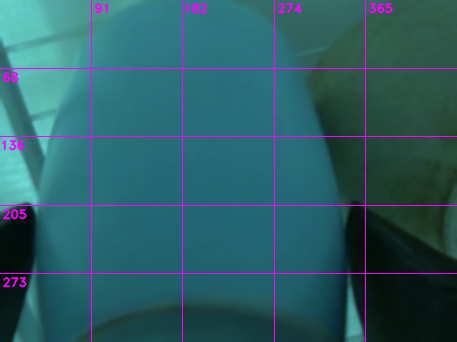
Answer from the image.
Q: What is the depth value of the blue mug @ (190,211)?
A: 0.114 metres
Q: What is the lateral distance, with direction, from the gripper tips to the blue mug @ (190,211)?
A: 0.002 metres right
